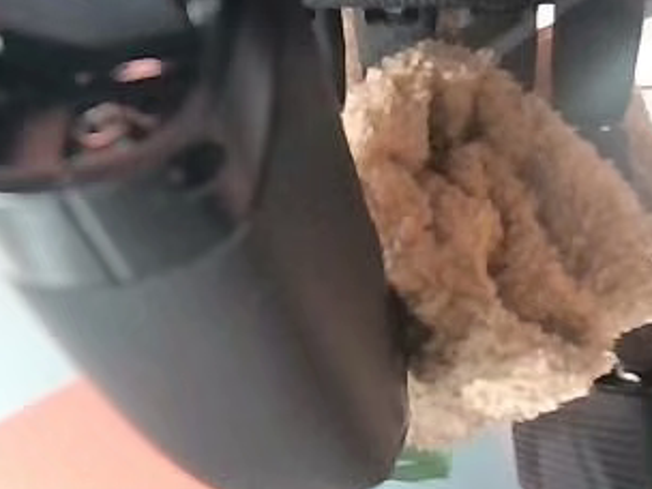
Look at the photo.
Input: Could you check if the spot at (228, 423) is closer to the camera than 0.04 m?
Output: no
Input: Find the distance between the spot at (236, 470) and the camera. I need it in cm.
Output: about 9.4 cm
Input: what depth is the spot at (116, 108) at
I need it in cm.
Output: about 6.4 cm
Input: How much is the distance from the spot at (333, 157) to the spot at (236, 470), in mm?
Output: about 45 mm
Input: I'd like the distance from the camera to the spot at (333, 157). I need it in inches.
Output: about 3.1 in
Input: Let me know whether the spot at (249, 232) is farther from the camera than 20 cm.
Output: no
